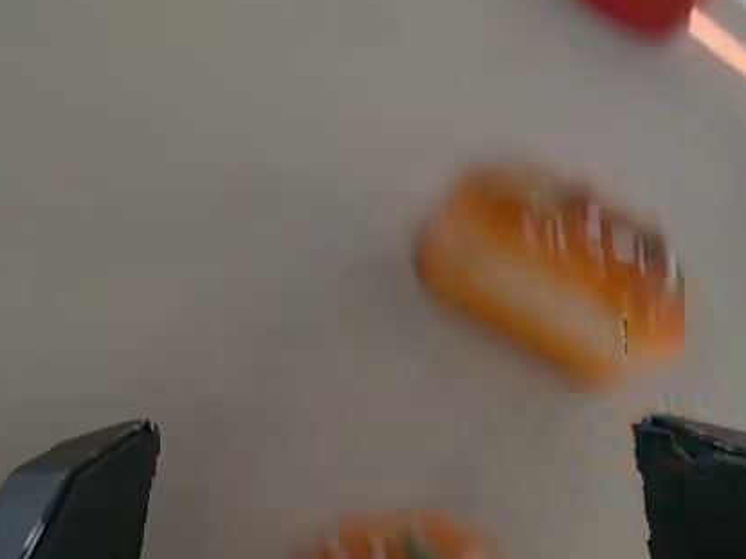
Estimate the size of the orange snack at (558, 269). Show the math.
True span ≈ 8.1 cm
Endpoints: (447, 202), (681, 344)
Span in the image = √((681 - 447)² + (344 - 202)²) = 274 px
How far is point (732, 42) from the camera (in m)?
0.505
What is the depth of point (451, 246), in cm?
19.0
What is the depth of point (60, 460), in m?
0.077
